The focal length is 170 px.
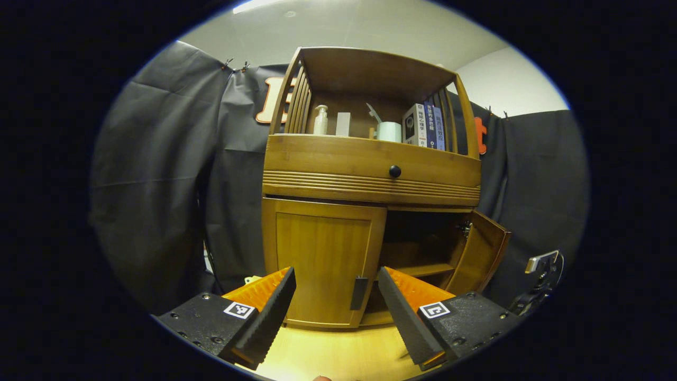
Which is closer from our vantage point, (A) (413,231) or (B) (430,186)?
(B) (430,186)

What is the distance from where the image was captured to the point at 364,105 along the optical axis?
2.279ft

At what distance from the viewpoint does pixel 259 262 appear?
2.214 feet

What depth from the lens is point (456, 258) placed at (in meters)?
0.38

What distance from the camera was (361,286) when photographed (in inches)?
14.21

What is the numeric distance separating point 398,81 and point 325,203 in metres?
0.65

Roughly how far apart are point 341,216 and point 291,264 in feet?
0.60

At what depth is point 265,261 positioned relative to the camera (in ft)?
1.17

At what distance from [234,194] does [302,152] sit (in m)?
0.49

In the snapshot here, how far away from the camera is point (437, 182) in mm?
342

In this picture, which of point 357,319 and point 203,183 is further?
point 203,183

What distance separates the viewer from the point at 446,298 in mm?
73

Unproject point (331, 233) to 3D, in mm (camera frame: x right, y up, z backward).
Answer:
(-15, -102, -351)

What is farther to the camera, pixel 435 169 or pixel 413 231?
pixel 413 231

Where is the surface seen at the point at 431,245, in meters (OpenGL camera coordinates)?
(0.345, -0.229, -0.535)

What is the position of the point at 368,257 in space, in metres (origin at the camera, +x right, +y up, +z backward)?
(0.069, -0.175, -0.363)

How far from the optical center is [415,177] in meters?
0.34

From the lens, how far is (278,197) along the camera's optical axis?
34.6 centimetres

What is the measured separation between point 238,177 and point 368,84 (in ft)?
2.42

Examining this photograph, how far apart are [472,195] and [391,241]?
0.40 meters

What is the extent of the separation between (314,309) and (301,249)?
0.25 metres
